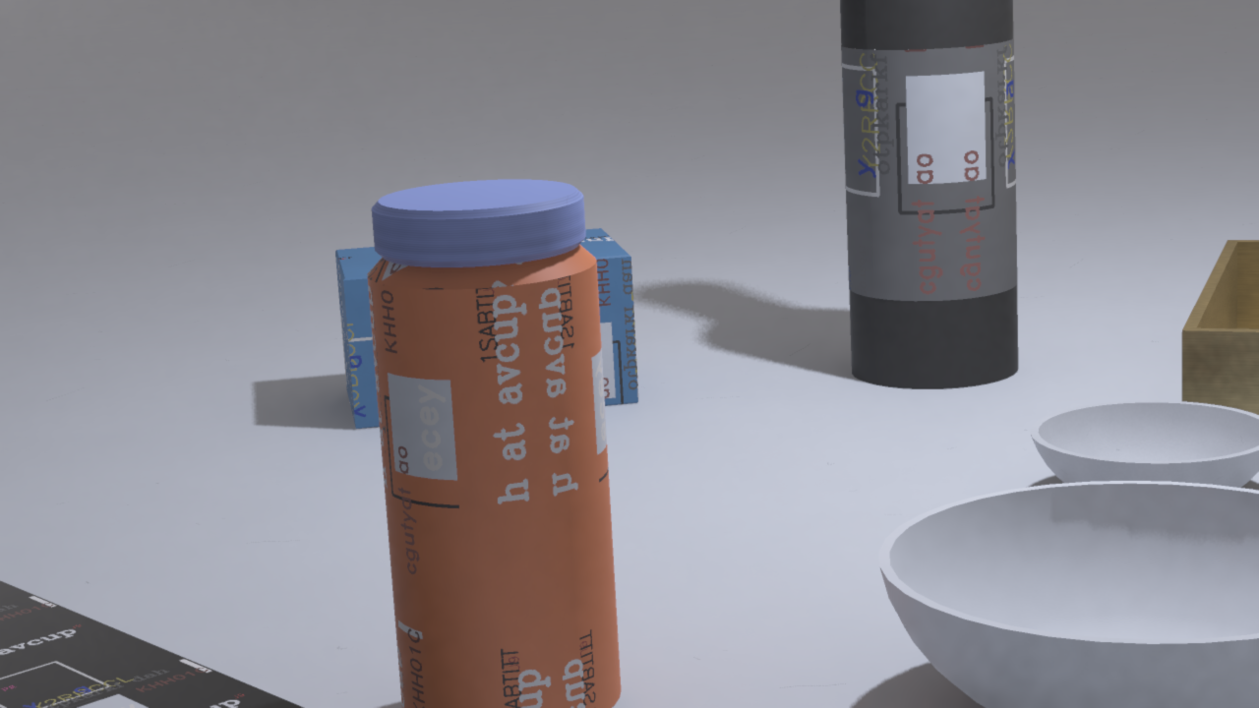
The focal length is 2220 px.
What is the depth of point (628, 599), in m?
0.729
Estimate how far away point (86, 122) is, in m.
2.275
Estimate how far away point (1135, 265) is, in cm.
123.6
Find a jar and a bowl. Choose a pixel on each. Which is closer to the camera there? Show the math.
Jar: at (494, 446), depth ≈ 58.5 cm
Bowl: at (1150, 442), depth ≈ 83.7 cm
Compare the depths: 58.5 < 83.7
Closer: jar
